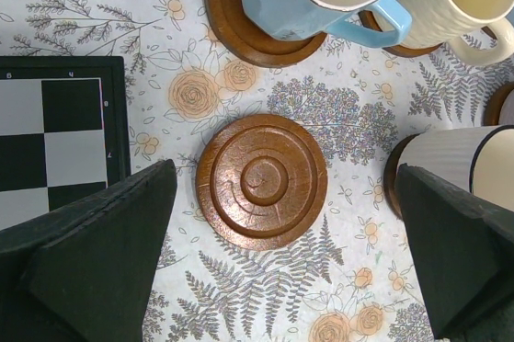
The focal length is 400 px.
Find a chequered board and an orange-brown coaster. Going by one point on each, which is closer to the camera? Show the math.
Chequered board: pixel (5, 153), depth ≈ 24.9 cm
Orange-brown coaster: pixel (262, 176), depth ≈ 32.3 cm
Depths: 24.9 < 32.3
Closer to the camera: chequered board
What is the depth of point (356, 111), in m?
0.365
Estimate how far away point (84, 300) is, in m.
0.082
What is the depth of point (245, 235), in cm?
31.3
